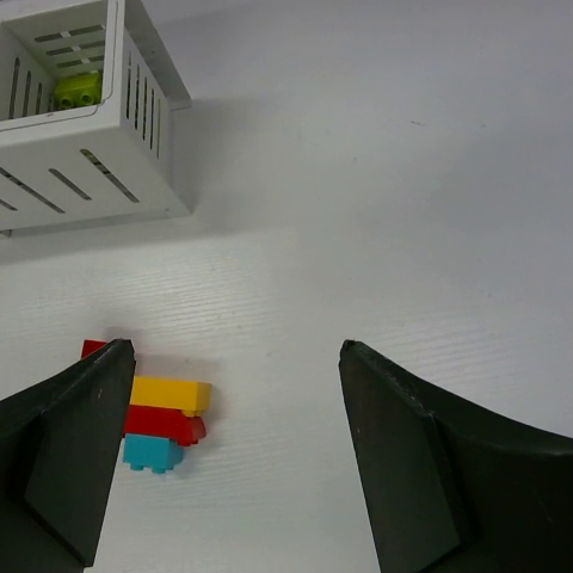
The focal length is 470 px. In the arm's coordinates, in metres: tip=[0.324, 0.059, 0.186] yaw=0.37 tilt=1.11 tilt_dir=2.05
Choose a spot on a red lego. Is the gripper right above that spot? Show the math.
Red lego: pixel (162, 423)
Where the gripper would land: (297, 378)
Gap right in the picture ≈ -0.087 m
Gap up in the picture ≈ -0.030 m
Picture right, in the arm's axes = (cos(yaw), sin(yaw)) = (cos(0.37), sin(0.37)) = (0.932, 0.362)
Picture up, in the arm's axes = (-sin(yaw), cos(yaw)) = (-0.362, 0.932)
Move = gap right * picture right + gap up * picture up = -0.087 * (0.932, 0.362) + (-0.030) * (-0.362, 0.932) = (-0.070, -0.059) m
New position = tip + move = (0.324, 0.059) + (-0.070, -0.059) = (0.254, 0.000) m
Distance to move = sqrt((-0.070)^2 + (-0.059)^2) = 0.092 m
Lined up (within 0.02 m)? 0.092 >= 0.02, so no
